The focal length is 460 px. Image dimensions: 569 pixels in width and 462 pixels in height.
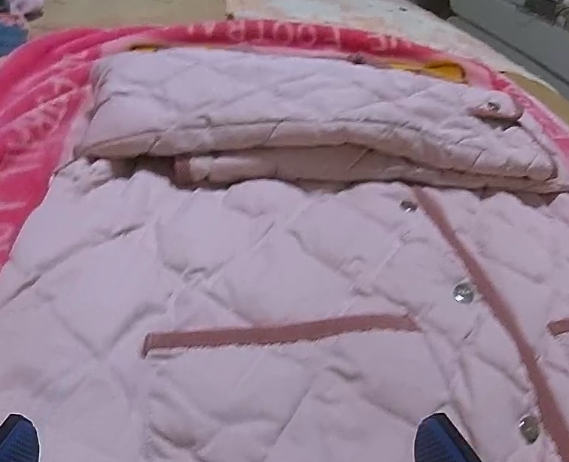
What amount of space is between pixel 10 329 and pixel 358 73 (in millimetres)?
379

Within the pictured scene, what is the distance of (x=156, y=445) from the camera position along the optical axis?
0.558ft

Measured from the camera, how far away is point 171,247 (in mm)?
273

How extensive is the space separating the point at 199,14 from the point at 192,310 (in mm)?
906

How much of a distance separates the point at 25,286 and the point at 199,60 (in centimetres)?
29.2

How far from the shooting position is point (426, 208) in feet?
1.190

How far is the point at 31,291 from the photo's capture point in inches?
8.66

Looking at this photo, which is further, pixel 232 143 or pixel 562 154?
pixel 562 154

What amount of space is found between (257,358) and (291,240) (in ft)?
0.345

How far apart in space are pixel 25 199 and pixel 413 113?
13.49 inches

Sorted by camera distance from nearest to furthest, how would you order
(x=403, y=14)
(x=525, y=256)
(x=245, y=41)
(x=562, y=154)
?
(x=525, y=256), (x=562, y=154), (x=245, y=41), (x=403, y=14)

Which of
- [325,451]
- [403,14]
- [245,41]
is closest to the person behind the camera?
[325,451]

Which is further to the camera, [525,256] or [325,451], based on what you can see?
[525,256]

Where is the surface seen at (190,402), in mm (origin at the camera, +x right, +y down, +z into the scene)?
(-39, 73, 185)

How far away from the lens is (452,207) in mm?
370

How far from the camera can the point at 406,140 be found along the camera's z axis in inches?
14.62

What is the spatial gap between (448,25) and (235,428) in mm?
1472

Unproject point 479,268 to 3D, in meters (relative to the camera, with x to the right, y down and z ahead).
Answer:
(0.138, 0.023, 0.305)

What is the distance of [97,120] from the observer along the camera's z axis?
0.349 meters

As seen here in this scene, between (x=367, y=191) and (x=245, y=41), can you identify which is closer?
(x=367, y=191)

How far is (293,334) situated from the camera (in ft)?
0.731

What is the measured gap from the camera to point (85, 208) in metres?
0.285

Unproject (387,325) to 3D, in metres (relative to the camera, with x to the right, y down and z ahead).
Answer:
(0.055, 0.048, 0.238)
